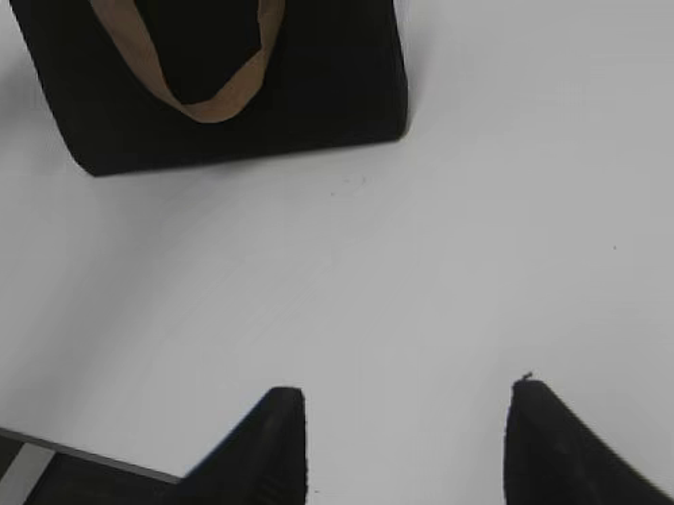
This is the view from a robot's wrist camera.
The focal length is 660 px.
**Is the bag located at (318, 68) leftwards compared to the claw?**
Yep.

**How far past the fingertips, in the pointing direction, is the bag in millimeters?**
320 millimeters.

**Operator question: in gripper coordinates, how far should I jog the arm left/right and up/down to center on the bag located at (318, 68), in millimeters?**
48 millimeters left and 35 millimeters up.

